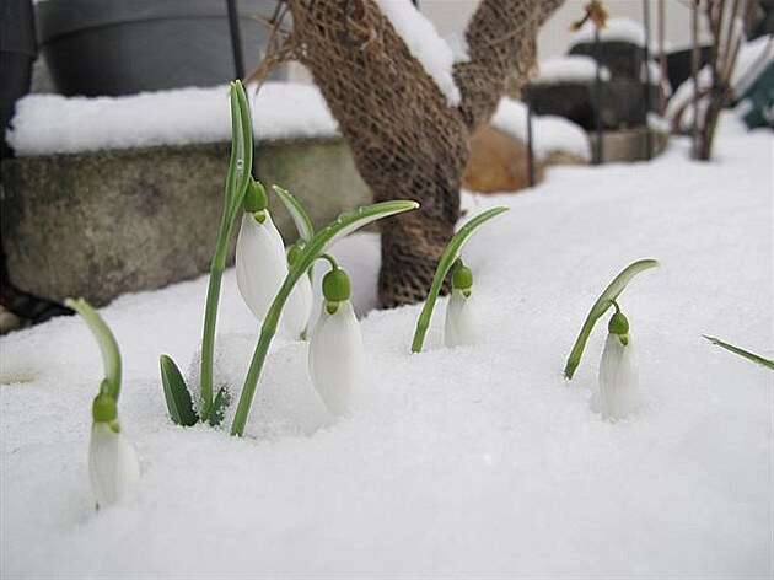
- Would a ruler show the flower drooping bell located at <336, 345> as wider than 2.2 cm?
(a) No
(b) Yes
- a
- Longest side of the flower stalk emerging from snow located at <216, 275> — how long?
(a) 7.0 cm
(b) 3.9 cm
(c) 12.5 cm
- a
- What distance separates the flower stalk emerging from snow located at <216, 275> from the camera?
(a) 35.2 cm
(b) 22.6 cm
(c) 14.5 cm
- b
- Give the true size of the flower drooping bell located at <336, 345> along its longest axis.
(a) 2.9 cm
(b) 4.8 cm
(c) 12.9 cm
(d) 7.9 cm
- a
